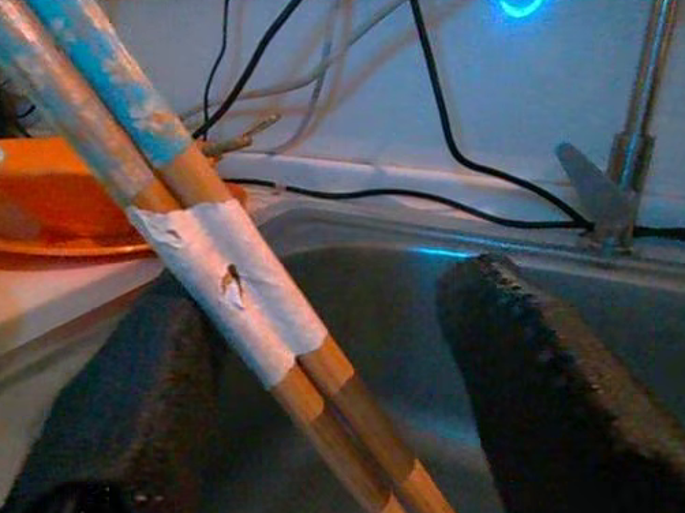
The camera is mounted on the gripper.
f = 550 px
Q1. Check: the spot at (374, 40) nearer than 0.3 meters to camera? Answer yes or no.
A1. No.

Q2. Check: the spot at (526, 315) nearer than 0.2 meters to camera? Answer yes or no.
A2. Yes.

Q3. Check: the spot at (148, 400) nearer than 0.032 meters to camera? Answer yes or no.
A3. No.

